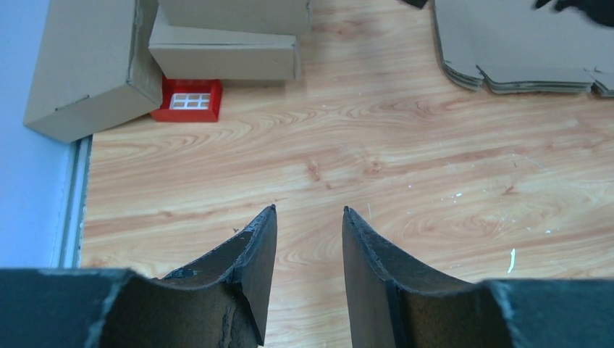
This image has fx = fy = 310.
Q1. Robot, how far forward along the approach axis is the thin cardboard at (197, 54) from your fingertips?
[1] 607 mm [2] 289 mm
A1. [2] 289 mm

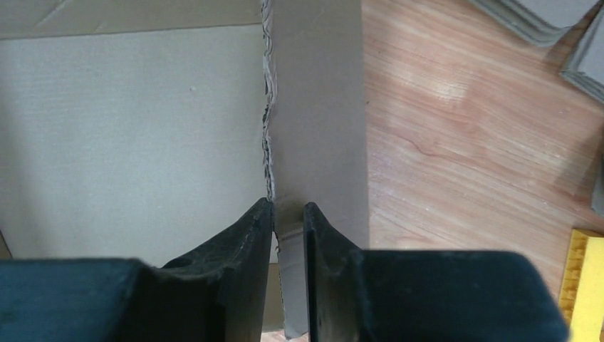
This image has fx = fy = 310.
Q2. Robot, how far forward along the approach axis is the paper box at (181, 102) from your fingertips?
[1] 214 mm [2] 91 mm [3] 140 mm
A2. [2] 91 mm

